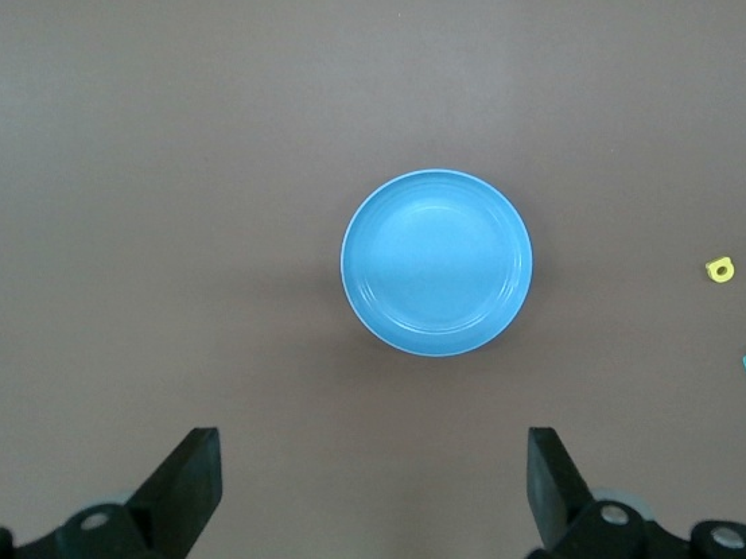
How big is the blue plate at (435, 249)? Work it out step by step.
Actual size ~ 19.6 cm
Opposite edges: (341, 263), (531, 263)
Size in pixels = 531 - 341 = 190 px
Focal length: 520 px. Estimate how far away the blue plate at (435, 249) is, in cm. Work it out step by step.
Distance = focal length * actual size / size in pixels = 520 * 19.6 / 190 = 53.6 cm
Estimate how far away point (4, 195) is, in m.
0.564
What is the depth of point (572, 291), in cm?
56.6
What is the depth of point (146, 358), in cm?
58.8
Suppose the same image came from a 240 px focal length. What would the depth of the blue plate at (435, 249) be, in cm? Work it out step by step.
Distance = focal length * actual size / size in pixels = 240 * 19.6 / 190 = 24.8 cm
